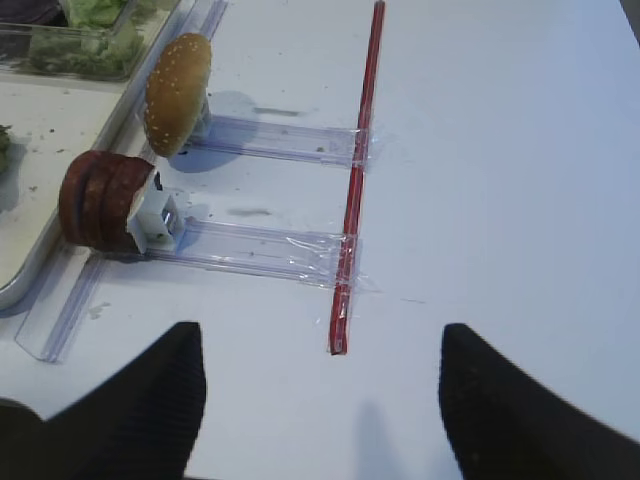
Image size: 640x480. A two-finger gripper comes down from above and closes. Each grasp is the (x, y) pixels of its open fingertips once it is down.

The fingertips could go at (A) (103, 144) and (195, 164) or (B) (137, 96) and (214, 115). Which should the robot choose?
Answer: B

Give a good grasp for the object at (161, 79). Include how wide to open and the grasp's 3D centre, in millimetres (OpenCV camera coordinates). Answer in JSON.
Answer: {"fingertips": [[136, 88], [227, 103]], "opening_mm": 68, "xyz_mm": [-101, -93, 352]}

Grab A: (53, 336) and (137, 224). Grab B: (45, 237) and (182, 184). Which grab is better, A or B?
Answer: B

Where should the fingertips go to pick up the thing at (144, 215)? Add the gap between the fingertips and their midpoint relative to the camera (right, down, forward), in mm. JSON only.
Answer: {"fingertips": [[44, 240], [184, 185]], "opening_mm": 90, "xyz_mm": [-132, -9, 316]}

